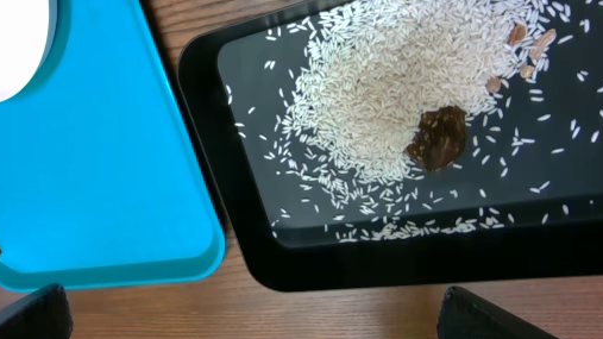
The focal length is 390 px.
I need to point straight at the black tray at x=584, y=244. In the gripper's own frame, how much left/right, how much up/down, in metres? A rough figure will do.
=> 0.20 m right, 0.07 m down
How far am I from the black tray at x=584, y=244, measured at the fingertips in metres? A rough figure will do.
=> 0.25 m
